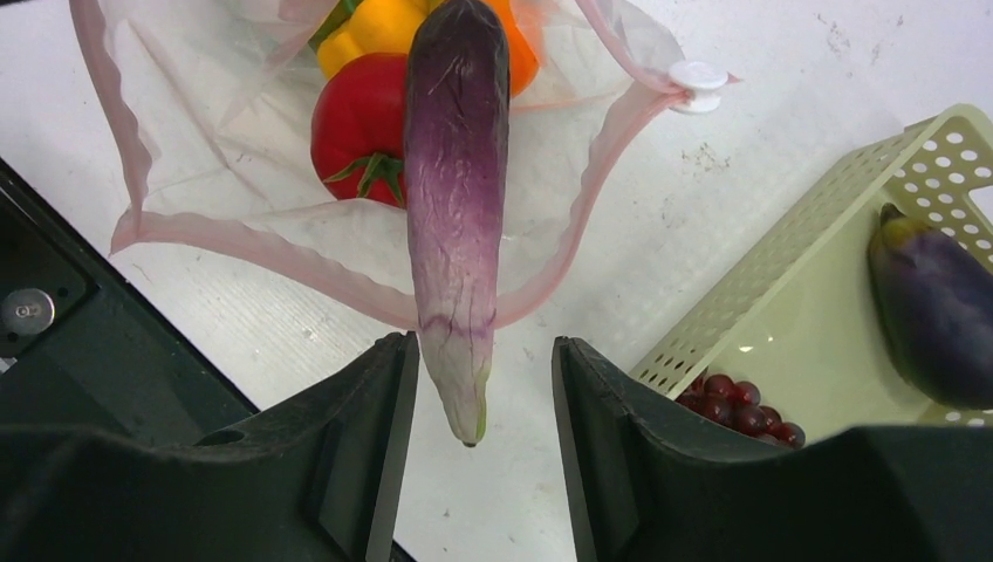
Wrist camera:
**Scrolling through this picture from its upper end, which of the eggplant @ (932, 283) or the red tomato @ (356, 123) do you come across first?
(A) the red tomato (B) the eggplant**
A

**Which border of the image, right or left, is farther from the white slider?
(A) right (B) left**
B

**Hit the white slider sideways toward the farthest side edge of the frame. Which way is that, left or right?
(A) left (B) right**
A

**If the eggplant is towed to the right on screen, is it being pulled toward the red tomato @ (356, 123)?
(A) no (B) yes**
A

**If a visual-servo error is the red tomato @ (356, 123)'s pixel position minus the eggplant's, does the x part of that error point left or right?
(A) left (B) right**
A

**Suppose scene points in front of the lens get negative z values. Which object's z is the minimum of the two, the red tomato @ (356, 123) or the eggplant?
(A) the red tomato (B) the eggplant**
B

